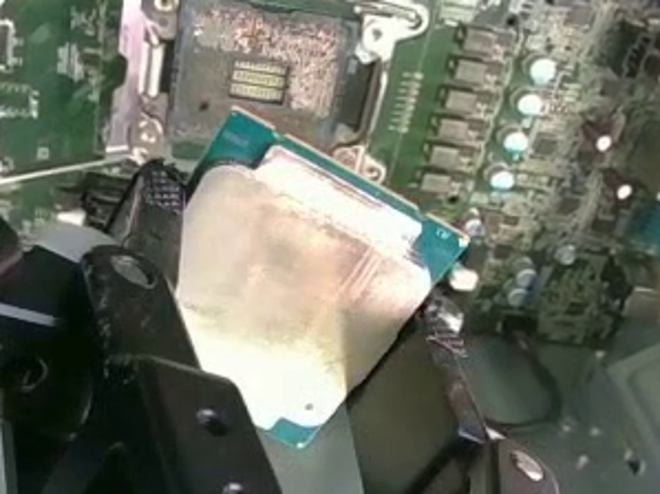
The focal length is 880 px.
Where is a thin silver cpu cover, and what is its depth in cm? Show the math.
Position in the image: (305, 278)
Opposite edges: (185, 212), (380, 354)
Apparent span = √((380 − 185)² + (354 − 212)²) = 241 px
Physical span ≈ 4.1 cm
Distance from the camera = focal length × physical span ÷ apparent span = 880 × 4.1 ÷ 241 = 15.0 cm
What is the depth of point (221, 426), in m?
0.087
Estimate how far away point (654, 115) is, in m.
0.304
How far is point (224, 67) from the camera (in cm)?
29.3
